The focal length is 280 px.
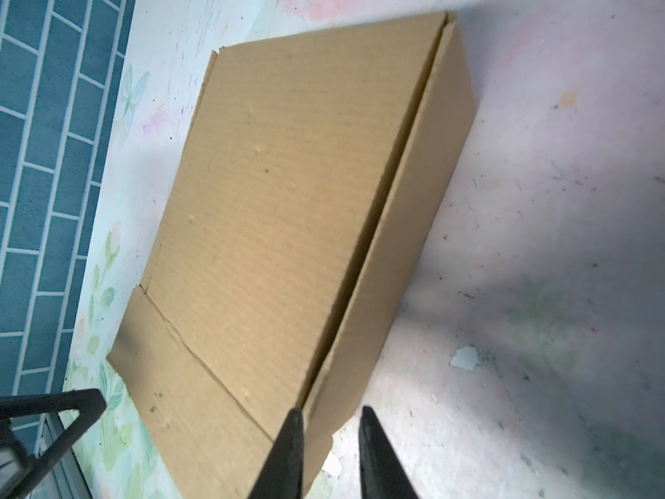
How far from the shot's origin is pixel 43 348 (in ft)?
1.521

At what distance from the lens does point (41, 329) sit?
18.04 inches

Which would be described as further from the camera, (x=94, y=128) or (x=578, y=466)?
(x=94, y=128)

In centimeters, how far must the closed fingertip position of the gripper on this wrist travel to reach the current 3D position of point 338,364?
1.9

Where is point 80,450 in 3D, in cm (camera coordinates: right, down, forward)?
(-35.4, 26.4, 37.4)

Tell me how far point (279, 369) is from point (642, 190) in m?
0.142

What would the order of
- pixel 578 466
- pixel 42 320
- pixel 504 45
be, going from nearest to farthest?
pixel 578 466 → pixel 504 45 → pixel 42 320

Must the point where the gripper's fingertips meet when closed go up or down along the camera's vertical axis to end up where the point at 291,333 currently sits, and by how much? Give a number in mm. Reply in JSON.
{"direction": "up", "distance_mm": 25}

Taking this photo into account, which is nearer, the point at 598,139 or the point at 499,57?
the point at 598,139

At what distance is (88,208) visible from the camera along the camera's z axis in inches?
19.21

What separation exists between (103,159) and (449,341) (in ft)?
2.026

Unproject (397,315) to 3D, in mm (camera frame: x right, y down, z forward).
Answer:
(33, 32, 143)

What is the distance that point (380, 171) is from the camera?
9.7cm

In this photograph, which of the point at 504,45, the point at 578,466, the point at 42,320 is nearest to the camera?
the point at 578,466

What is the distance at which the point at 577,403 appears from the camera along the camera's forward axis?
0.332 feet

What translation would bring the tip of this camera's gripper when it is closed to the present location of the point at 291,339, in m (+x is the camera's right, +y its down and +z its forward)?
(-0.012, -0.023, 0.012)

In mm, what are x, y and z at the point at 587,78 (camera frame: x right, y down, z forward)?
(99, -63, 115)

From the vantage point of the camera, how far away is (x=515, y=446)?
109 mm

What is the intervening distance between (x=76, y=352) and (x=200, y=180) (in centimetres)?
46.7

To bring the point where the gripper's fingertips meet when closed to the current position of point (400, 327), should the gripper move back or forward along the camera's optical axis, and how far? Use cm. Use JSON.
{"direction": "forward", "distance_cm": 4.9}

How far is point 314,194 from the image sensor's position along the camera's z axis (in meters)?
0.111

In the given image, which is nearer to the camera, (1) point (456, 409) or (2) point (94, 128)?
(1) point (456, 409)

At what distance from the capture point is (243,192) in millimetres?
136

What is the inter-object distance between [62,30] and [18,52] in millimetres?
70

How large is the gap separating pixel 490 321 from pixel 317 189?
8.9 centimetres

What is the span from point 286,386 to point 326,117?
0.322 feet

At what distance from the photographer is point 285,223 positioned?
117mm
